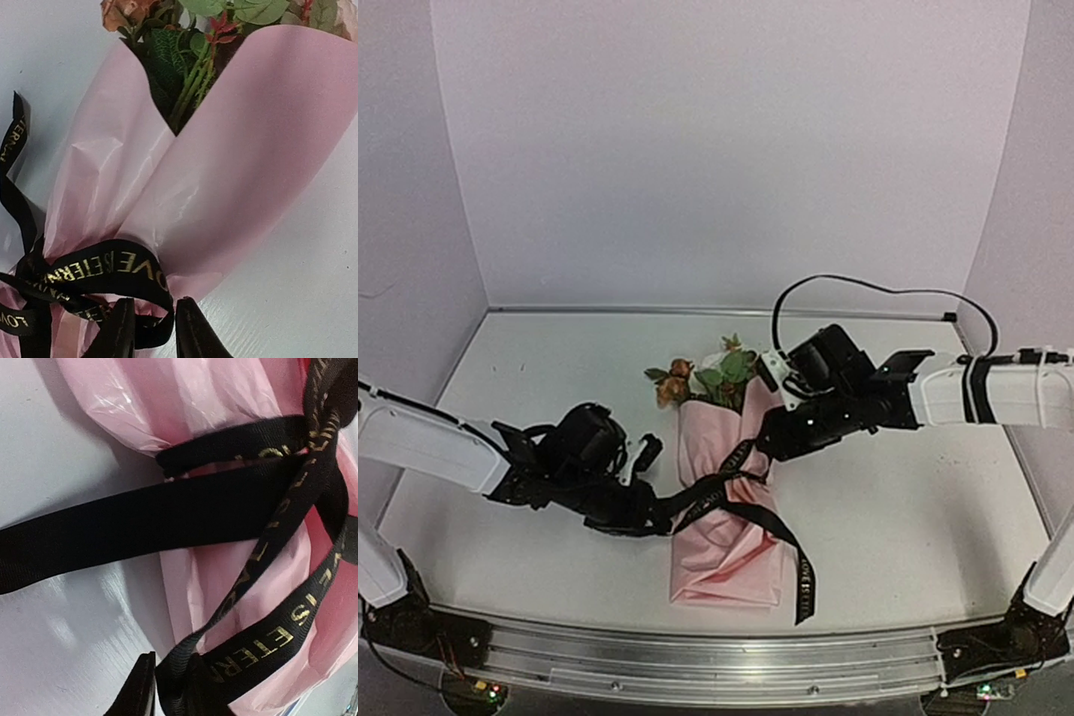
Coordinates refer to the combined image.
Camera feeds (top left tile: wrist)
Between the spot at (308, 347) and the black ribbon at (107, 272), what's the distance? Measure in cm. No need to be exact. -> 18 cm.
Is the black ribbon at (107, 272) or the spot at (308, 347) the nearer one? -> The black ribbon at (107, 272).
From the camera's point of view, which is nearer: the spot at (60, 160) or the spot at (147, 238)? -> The spot at (147, 238).
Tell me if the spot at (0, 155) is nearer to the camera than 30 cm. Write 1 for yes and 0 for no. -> 1
